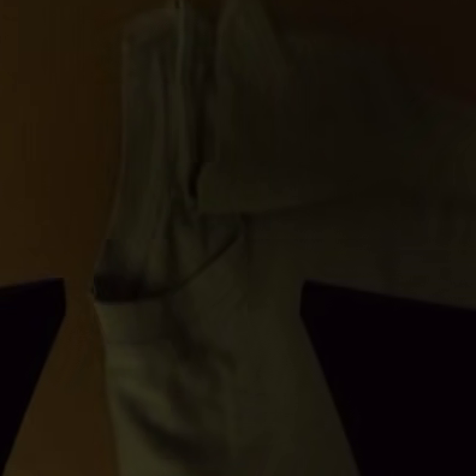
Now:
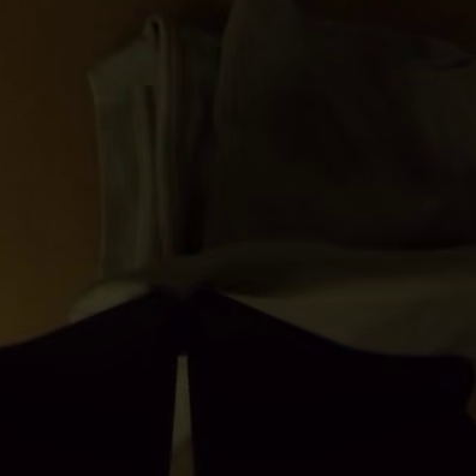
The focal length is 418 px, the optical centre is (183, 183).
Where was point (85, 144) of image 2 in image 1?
[110, 88]
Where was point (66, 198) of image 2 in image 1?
[91, 124]
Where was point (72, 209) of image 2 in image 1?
[95, 133]
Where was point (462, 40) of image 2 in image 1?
[388, 50]
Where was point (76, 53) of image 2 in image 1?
[105, 31]
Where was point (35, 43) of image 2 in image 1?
[74, 23]
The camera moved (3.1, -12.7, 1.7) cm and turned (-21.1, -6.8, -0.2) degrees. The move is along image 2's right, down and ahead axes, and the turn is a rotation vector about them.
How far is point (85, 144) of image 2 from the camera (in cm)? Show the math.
In image 1: (110, 88)
Lens distortion: small
With the camera's turn undone = (110, 88) rotated by (21.1, 6.8, 0.2) degrees = (153, -95)
Parallax in y = -95 - 144 = -239 px
Pixels from centre = -95 - 183 = -278 px
Depth = (focal length × move down - pixels from centre × move ahead) / parallax = (418 × (-12.7) - (-278) × 1.7) / (-239) = (-5308.6 - (-472.6)) / (-239) = -4836 / (-239) = 20.2 cm
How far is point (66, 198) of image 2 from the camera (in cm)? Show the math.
In image 1: (91, 124)
Lens distortion: small
With the camera's turn undone = (91, 124) rotated by (21.1, 6.8, 0.2) degrees = (134, -47)
Parallax in y = -47 - 198 = -245 px
Pixels from centre = -47 - 183 = -230 px
Depth = (focal length × move down - pixels from centre × move ahead) / parallax = (418 × (-12.7) - (-230) × 1.7) / (-245) = (-5308.6 - (-391)) / (-245) = -4917.6 / (-245) = 20.1 cm
